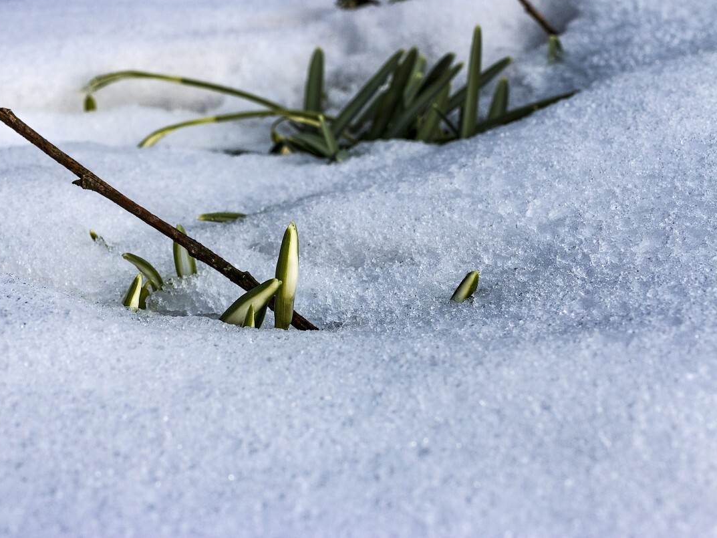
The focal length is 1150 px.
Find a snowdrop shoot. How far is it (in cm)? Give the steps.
Location: (287, 278)
Edges: (282, 327), (291, 222)
Apparent size = √((291 − 282)² + (327 − 222)²) = 105 px
Physical size ≈ 3.2 cm
Distance = focal length × physical size / apparent size = 1150 × 3.2 / 105 = 35.0 cm
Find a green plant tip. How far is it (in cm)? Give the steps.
Location: (472, 87)
Edges: (466, 138), (478, 26)
Apparent size = √((478 − 466)² + (138 − 26)²) = 113 px
Physical size ≈ 4.6 cm
Distance = focal length × physical size / apparent size = 1150 × 4.6 / 113 = 46.8 cm
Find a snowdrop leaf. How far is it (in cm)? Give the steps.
Location: (228, 119)
Edges: (138, 142), (316, 115)
Apparent size = √((316 − 138)² + (142 − 115)²) = 180 px
Physical size ≈ 7.7 cm
Distance = focal length × physical size / apparent size = 1150 × 7.7 / 180 = 49.2 cm
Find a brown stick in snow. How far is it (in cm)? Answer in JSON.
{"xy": [106, 189], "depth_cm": 33.3}
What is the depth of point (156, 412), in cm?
31.0
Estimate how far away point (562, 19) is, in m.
0.543
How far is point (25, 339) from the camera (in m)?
0.328
